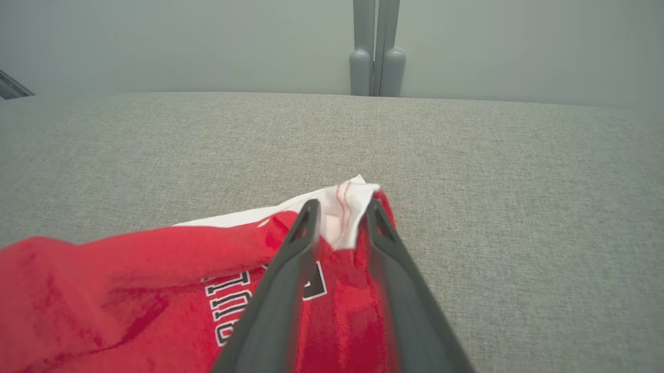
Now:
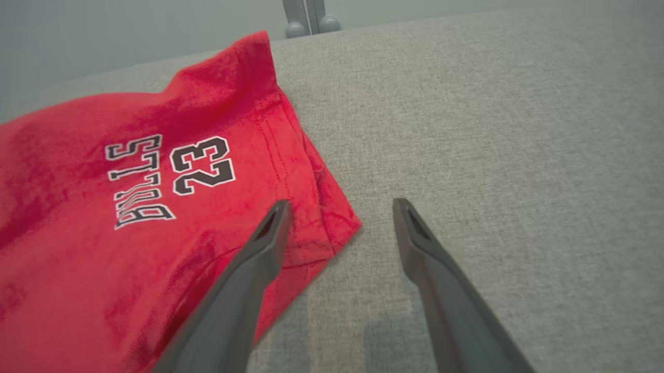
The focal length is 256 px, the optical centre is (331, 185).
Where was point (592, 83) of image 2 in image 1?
out of view
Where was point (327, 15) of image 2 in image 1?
[395, 48]
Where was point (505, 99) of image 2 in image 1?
[589, 254]
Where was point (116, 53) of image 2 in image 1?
[178, 47]
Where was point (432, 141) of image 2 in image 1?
[516, 291]
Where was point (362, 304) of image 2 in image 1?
out of view
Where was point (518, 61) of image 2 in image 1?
[606, 207]
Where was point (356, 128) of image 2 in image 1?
[444, 256]
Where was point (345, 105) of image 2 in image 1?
[433, 224]
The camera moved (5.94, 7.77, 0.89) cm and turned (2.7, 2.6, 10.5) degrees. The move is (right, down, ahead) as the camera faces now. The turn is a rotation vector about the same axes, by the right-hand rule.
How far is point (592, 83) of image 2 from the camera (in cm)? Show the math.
Match in image 1: out of view, so can't triangulate
Depth by eye: about 16.1 cm
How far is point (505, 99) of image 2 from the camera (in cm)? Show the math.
Match in image 1: (589, 254)
Lens distortion: too large to triangulate
Depth by eye: about 16.1 cm
